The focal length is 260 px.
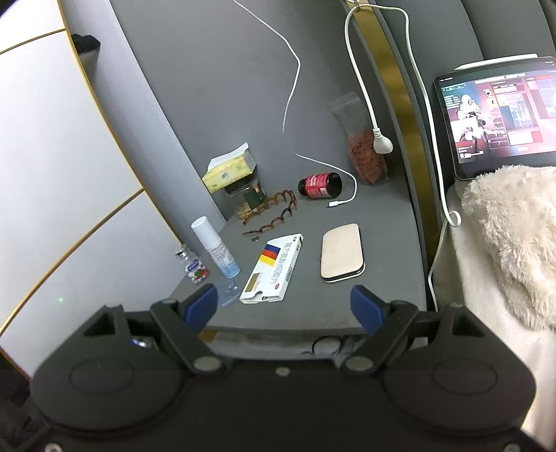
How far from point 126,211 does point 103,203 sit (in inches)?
2.91

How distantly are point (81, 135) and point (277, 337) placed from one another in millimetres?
686

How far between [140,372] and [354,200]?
520mm

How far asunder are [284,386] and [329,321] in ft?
0.914

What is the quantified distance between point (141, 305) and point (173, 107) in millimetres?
595

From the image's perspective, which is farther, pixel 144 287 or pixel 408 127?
pixel 144 287

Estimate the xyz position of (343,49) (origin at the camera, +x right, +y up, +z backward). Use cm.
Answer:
(13.0, 38.9, -46.6)

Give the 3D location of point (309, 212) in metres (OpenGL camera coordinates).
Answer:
(0.055, 0.026, -0.572)

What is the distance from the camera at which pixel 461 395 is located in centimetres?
3.6

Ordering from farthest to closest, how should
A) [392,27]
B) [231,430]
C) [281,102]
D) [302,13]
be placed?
[281,102] → [302,13] → [392,27] → [231,430]

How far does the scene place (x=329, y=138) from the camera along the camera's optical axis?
610 mm

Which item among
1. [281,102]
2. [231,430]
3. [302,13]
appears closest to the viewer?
[231,430]

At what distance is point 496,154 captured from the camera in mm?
274

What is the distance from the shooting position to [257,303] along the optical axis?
1.309 ft

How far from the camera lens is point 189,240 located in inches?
30.26

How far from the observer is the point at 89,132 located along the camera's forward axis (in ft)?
1.694

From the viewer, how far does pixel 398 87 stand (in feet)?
1.014

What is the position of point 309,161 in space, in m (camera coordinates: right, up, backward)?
(0.064, 0.166, -0.665)

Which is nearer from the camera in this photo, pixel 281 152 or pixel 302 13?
pixel 302 13

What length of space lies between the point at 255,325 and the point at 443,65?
0.533 m

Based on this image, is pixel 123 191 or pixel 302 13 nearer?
pixel 302 13

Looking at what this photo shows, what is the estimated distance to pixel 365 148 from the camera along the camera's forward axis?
50.3 centimetres

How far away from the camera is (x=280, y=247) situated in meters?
0.482
